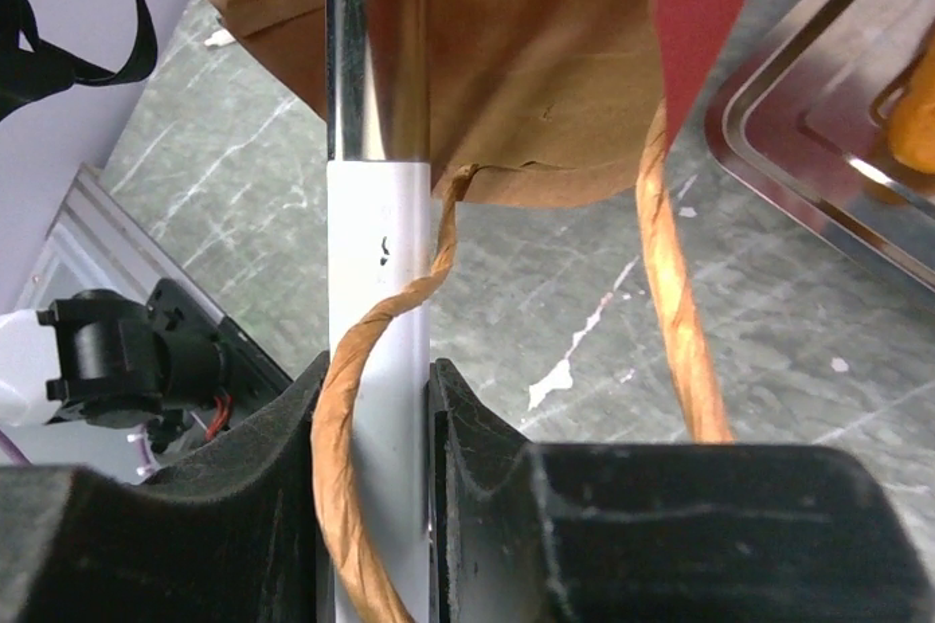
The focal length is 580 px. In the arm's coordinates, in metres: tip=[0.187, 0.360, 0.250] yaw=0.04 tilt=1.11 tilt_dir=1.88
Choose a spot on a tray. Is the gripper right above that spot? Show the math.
Tray: at (805, 173)
Going straight down, the gripper lands at: (588, 387)
Error right in the image ≈ 0.123 m
Error up in the image ≈ 0.113 m
Image right, in the arm's axes = (cos(yaw), sin(yaw)) = (cos(0.04), sin(0.04)) = (0.999, 0.040)
Image up, in the arm's axes = (-sin(yaw), cos(yaw)) = (-0.040, 0.999)
Move = error right × image right + error up × image up = 0.123 × (0.999, 0.040) + 0.113 × (-0.040, 0.999) = (0.118, 0.118) m
Goal = tip + move = (0.187, 0.360) + (0.118, 0.118) = (0.305, 0.478) m
Distance to move = √(0.118² + 0.118²) = 0.167 m
Lined up (within 0.02 m)? 0.167 ≥ 0.02, so no
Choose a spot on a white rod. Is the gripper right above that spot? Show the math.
White rod: at (376, 247)
Going straight down, the gripper lands at: (588, 387)
Error right in the image ≈ 0.017 m, ignoring height (the point only appears left of the landing spot because of the viewpoint)
Error up in the image ≈ 0.022 m
Image right, in the arm's axes = (cos(yaw), sin(yaw)) = (cos(0.04), sin(0.04)) = (0.999, 0.040)
Image up, in the arm's axes = (-sin(yaw), cos(yaw)) = (-0.040, 0.999)
Move = error right × image right + error up × image up = 0.017 × (0.999, 0.040) + 0.022 × (-0.040, 0.999) = (0.016, 0.023) m
Goal = tip + move = (0.187, 0.360) + (0.016, 0.023) = (0.203, 0.383) m
Distance to move = √(0.016² + 0.023²) = 0.028 m
Lined up (within 0.02 m)? 0.028 ≥ 0.02, so no
